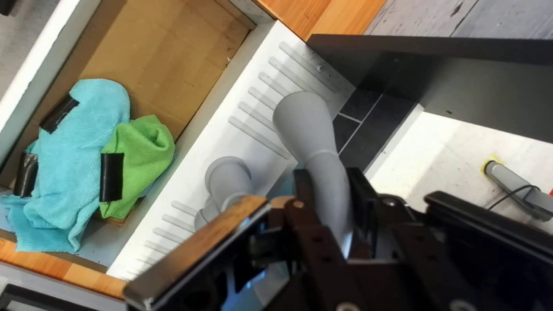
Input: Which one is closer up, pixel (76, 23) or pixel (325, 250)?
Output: Pixel (325, 250)
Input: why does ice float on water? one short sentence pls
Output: Ice floats because it is less dense than liquid water.
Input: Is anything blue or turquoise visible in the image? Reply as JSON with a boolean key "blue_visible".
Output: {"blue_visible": true}
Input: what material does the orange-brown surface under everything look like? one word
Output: Wood
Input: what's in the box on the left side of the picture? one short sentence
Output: There are blue and green cloths with black pieces on them.
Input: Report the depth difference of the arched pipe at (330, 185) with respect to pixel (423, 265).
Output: ~2.4 inches
